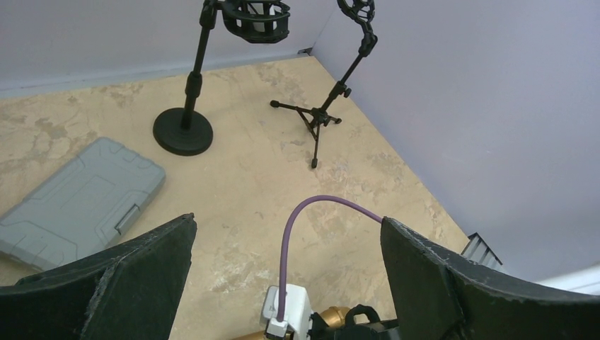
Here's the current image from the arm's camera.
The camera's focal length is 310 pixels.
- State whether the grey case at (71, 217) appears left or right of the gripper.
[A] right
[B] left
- B
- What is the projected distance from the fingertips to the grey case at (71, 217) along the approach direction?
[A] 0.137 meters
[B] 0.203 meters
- A
